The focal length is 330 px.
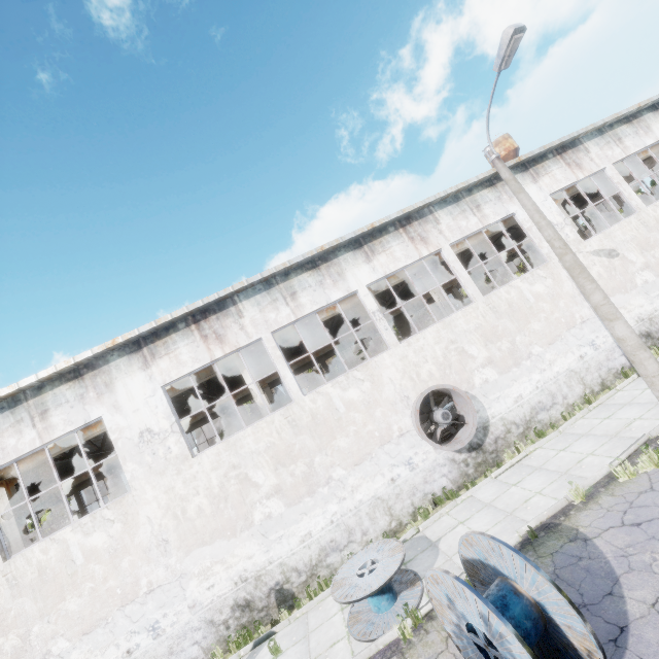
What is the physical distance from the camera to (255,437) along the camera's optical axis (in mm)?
11094

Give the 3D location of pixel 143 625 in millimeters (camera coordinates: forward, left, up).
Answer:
(9516, 5367, -8549)

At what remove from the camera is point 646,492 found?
699cm

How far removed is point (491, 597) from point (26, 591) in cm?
1252

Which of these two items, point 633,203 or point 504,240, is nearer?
point 633,203

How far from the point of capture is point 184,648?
9484 mm

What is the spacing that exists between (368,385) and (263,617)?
7.68m

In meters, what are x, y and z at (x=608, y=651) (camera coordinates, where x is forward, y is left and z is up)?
(4.66, -3.94, -4.55)

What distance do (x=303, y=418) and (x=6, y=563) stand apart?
9.41 metres

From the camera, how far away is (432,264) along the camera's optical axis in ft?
55.2

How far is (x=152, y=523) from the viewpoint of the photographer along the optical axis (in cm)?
1017

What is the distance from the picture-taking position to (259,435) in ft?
36.5

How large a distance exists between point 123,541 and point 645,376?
50.1ft

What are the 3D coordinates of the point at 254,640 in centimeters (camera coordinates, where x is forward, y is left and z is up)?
(915, 207, -865)

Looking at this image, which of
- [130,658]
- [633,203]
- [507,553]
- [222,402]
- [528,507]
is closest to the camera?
[507,553]

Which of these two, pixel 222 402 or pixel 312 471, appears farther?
pixel 222 402

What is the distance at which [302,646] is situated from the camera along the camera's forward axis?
816 cm

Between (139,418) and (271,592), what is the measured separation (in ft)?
22.4

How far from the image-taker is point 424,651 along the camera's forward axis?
6211 millimetres

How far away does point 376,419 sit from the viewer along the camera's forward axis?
1165cm

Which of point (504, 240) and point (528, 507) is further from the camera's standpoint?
point (504, 240)

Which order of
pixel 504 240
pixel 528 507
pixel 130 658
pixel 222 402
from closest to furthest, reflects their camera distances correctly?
pixel 528 507
pixel 130 658
pixel 222 402
pixel 504 240

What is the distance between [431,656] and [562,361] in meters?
11.1
